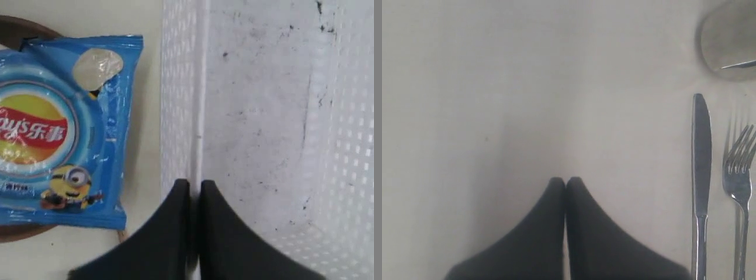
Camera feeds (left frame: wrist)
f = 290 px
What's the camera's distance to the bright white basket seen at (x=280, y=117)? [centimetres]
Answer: 24.7 centimetres.
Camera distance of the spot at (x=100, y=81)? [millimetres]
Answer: 187 millimetres.
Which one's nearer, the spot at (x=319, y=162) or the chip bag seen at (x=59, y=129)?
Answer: The chip bag seen at (x=59, y=129).
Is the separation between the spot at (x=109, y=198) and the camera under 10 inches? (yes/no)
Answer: Yes.
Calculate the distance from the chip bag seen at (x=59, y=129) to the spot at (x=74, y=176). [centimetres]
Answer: 3.1 centimetres.
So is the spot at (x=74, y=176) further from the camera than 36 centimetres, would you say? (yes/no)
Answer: No.
